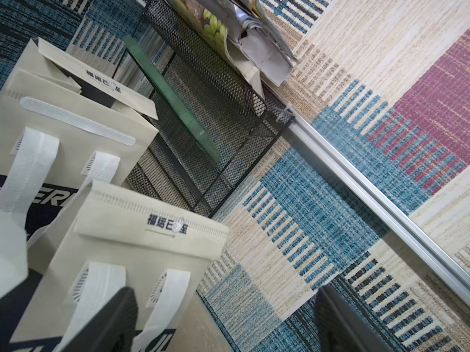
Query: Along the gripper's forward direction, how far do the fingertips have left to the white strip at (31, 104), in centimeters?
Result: Looks like 12.4 centimeters.
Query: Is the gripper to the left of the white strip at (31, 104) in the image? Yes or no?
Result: no
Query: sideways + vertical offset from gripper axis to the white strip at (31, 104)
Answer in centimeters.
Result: Move 14.7 centimeters left and 3.7 centimeters up.
